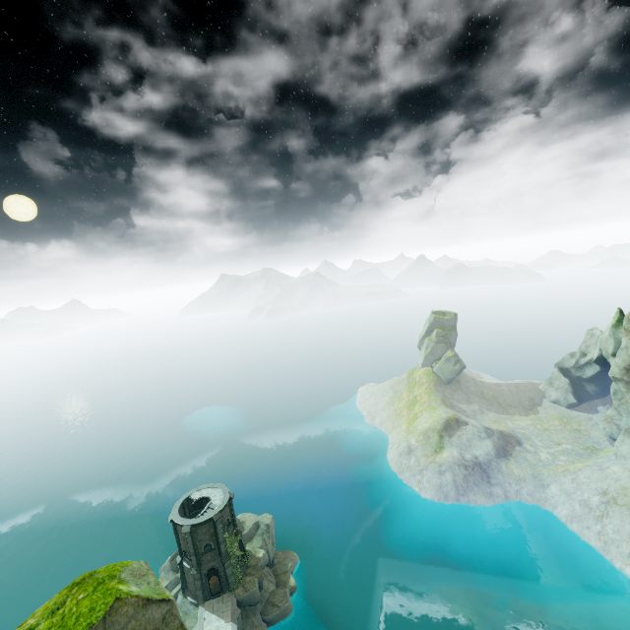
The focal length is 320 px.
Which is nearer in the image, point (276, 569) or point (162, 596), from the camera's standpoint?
point (162, 596)

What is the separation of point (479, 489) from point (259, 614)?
124 ft

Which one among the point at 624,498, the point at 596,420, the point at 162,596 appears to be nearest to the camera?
the point at 162,596

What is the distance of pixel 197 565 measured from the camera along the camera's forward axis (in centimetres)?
3628

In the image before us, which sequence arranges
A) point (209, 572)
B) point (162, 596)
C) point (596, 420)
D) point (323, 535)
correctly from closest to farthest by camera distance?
point (162, 596)
point (209, 572)
point (323, 535)
point (596, 420)

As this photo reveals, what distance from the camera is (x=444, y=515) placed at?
51500 millimetres

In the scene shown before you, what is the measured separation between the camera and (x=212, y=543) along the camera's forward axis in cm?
3678

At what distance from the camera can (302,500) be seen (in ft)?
228

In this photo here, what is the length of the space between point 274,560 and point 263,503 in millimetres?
25844

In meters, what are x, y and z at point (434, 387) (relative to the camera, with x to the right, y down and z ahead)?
(28.79, 17.41, 75.81)

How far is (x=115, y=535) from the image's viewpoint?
6781 cm

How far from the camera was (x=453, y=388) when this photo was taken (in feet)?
251

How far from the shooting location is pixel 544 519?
48.0 meters

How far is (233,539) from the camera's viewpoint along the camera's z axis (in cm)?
3875

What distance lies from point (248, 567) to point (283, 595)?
18.2 feet

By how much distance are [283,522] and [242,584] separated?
28.7 metres

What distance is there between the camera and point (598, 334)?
67.8 meters

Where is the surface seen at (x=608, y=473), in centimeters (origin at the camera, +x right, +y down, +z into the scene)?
(4326, 2340, 4638)

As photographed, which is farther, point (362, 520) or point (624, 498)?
point (362, 520)

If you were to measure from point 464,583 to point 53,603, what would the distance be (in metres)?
57.2

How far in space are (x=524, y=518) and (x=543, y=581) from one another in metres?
9.31

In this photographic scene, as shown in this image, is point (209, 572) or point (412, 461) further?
point (412, 461)

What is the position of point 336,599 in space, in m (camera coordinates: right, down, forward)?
(3.17, 42.66, 47.16)
